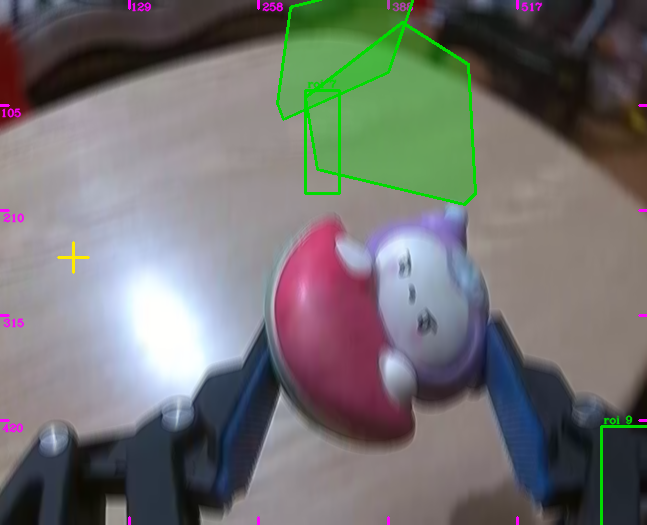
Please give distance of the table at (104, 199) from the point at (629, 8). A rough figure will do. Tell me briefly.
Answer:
My estimate is 1541 mm.
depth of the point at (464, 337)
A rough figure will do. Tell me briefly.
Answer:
It's 102 mm away.
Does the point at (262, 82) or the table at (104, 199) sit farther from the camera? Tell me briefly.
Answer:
Farther: the point at (262, 82)
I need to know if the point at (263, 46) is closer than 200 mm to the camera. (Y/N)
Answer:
N
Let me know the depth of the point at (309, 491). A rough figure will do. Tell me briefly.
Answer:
Around 181 mm.
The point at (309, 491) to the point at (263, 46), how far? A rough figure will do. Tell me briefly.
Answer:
Best guess: 472 mm.
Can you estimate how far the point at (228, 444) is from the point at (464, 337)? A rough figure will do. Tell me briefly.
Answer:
approx 60 mm
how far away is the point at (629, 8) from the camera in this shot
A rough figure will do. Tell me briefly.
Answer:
The camera is 990 mm from the point at (629, 8).
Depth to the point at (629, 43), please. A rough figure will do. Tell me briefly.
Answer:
The point at (629, 43) sits about 1060 mm away.
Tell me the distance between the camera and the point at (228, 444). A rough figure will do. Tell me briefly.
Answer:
It's about 75 mm away.
